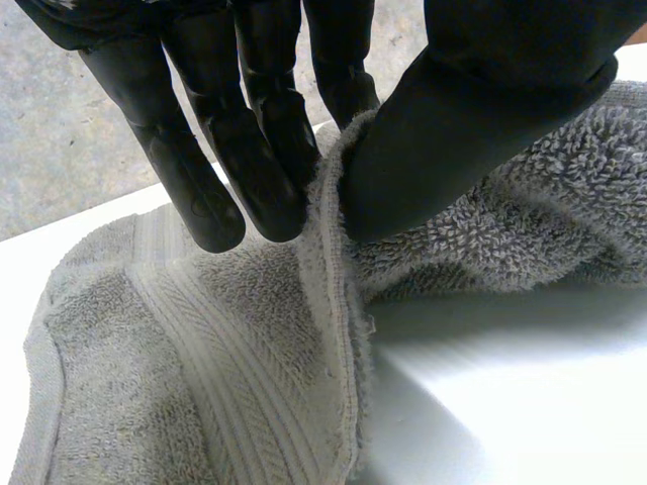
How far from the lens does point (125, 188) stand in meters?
0.640

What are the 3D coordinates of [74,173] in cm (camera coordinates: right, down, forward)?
(-38.1, -11.1, 60.0)

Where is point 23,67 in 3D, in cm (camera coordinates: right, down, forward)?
(-41.2, -24.5, 53.9)

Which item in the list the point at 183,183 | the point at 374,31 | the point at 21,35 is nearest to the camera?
the point at 183,183

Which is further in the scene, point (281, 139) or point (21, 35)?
point (21, 35)

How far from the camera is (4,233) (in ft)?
1.890

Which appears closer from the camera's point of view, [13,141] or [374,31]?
[13,141]

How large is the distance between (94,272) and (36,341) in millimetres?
49

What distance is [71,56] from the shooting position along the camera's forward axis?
561 millimetres

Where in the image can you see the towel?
(183, 365)

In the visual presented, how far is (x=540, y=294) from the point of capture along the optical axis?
0.183 meters

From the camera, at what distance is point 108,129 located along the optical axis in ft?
1.988

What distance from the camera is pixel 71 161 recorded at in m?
0.594

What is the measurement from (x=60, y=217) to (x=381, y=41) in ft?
2.174

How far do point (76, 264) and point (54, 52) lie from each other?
18.03 inches

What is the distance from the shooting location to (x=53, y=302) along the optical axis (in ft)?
0.741

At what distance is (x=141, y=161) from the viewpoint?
63.9 centimetres

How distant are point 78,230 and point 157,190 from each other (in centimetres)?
13.2
